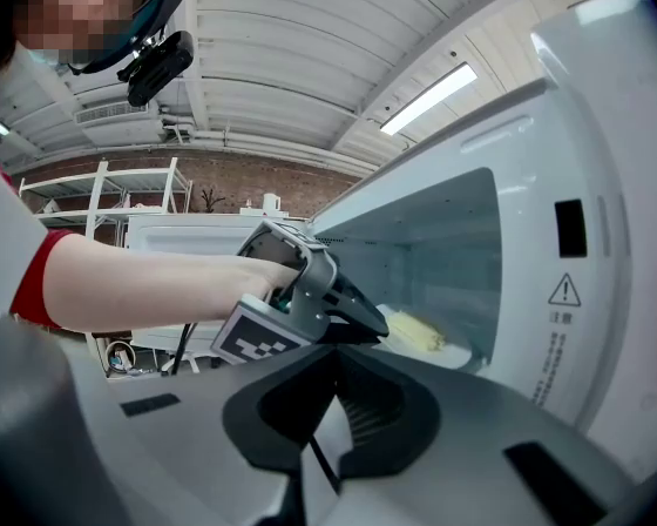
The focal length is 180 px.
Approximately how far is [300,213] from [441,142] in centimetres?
258.2

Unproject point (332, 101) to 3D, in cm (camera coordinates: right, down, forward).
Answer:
(2.8, -189.3, 163.2)

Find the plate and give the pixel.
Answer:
[452, 355]

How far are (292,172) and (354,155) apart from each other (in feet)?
3.835

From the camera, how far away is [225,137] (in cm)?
172.5

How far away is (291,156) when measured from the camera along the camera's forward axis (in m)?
2.268

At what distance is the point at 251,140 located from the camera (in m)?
1.826

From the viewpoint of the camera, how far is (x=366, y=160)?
289.8 centimetres

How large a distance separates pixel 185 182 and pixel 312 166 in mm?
1815

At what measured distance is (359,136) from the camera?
226.3 cm

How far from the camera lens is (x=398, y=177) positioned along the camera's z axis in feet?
0.356

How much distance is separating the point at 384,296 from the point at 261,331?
36.2 cm

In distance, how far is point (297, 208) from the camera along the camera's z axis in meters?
2.503

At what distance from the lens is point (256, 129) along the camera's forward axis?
208.7cm

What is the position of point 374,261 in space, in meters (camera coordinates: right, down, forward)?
(0.106, -0.004, 0.396)

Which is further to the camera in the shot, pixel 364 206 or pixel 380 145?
pixel 380 145

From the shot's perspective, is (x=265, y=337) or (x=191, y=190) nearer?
(x=265, y=337)

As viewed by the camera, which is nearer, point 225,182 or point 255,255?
point 255,255
